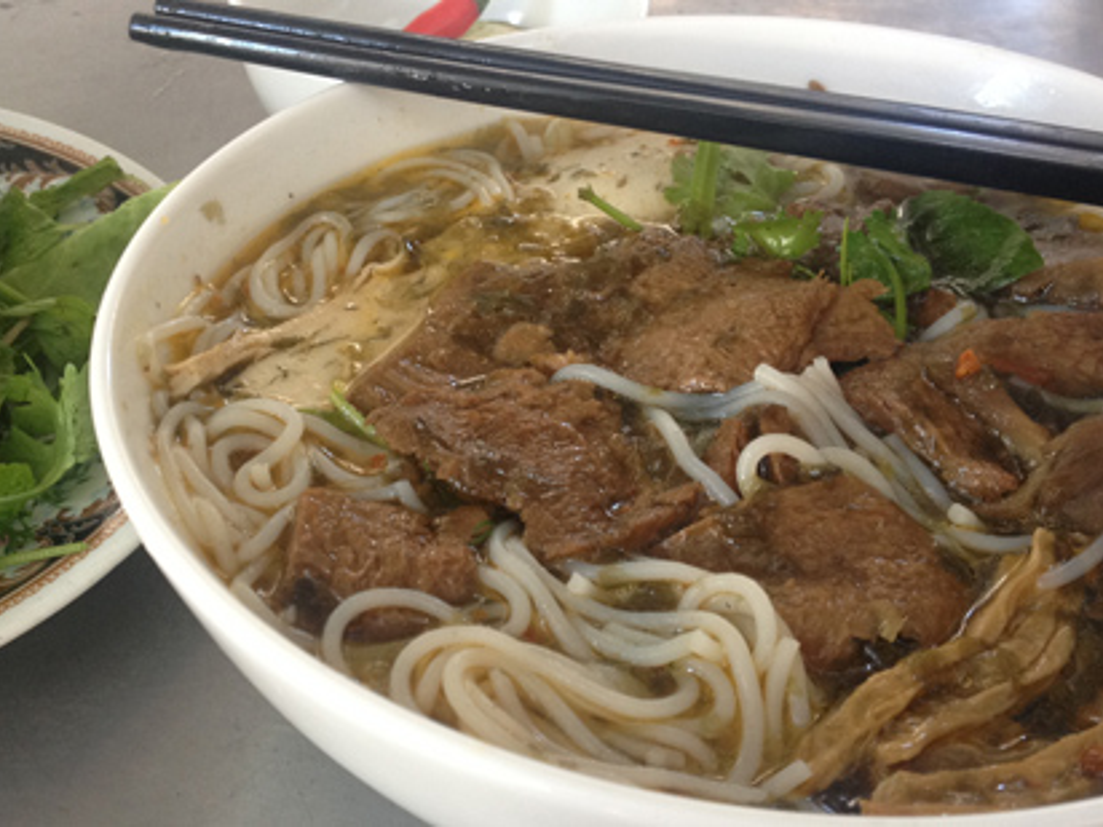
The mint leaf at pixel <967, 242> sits 26 centimetres from the camera.
